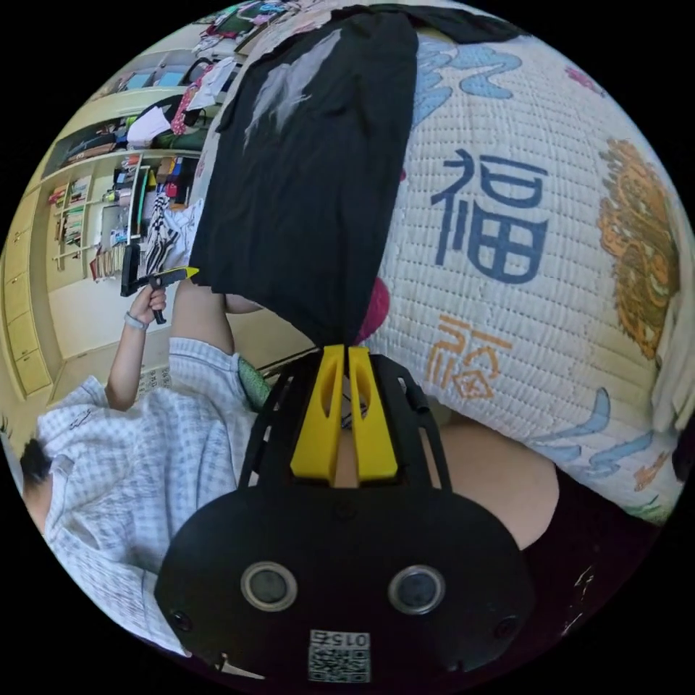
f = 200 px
The distance from the camera to the point at (462, 403) is 5.3 in.
The point at (395, 402) lies at roughly 3.2 in from the camera.
From the lens, the point at (363, 297) is about 6.1 in away.
